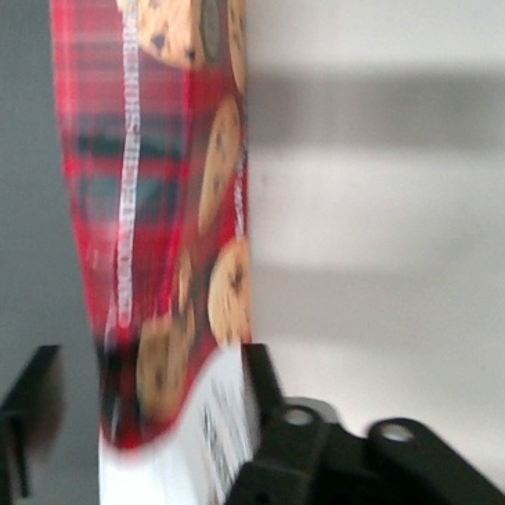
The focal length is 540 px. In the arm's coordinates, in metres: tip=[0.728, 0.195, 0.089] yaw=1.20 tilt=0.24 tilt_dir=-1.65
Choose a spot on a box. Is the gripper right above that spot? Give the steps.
Box: at (147, 17)
Going straight down, the gripper lands at: (173, 312)
Gap right in the picture ~ 0.011 m (as if seen from straight overhead; perspective puts the point's pixel left of the landing spot)
Gap up in the picture ~ 0.098 m
Picture right, in the arm's axes = (cos(yaw), sin(yaw)) = (cos(1.20), sin(1.20)) = (0.362, 0.932)
Picture up, in the arm's axes = (-sin(yaw), cos(yaw)) = (-0.932, 0.362)
Move = gap right * picture right + gap up * picture up = 0.011 * (0.362, 0.932) + 0.098 * (-0.932, 0.362) = (-0.087, 0.046) m
Target = tip + move = (0.728, 0.195) + (-0.087, 0.046) = (0.641, 0.241) m
Length of the move = sqrt((-0.087)**2 + 0.046**2) = 0.098 m
Lined up (within 0.02 m)? 0.098 >= 0.02, so no
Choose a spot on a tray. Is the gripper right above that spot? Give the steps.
Tray: at (436, 8)
Going straight down, the gripper lands at: (173, 312)
Gap right in the picture ~ 0.079 m
Gap up in the picture ~ 0.104 m
Picture right, in the arm's axes = (cos(yaw), sin(yaw)) = (cos(1.20), sin(1.20)) = (0.362, 0.932)
Picture up, in the arm's axes = (-sin(yaw), cos(yaw)) = (-0.932, 0.362)
Move = gap right * picture right + gap up * picture up = 0.079 * (0.362, 0.932) + 0.104 * (-0.932, 0.362) = (-0.068, 0.111) m
Target = tip + move = (0.728, 0.195) + (-0.068, 0.111) = (0.660, 0.306) m
Length of the move = sqrt((-0.068)**2 + 0.111**2) = 0.130 m
Lined up (within 0.02 m)? 0.130 >= 0.02, so no
